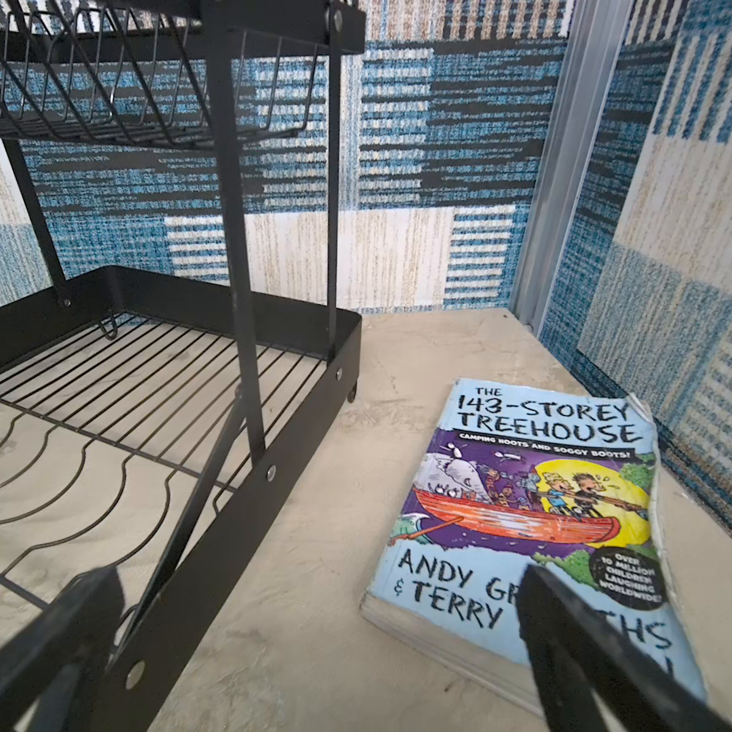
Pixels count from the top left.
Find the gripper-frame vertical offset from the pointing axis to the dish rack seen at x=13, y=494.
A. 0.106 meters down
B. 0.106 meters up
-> A.
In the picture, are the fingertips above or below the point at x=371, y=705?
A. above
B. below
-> A.
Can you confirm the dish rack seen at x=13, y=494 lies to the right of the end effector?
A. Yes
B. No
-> B.
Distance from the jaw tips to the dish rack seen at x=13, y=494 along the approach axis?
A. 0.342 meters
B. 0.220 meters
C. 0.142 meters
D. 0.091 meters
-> C.
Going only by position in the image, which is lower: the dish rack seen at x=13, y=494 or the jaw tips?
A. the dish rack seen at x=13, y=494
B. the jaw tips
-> B.
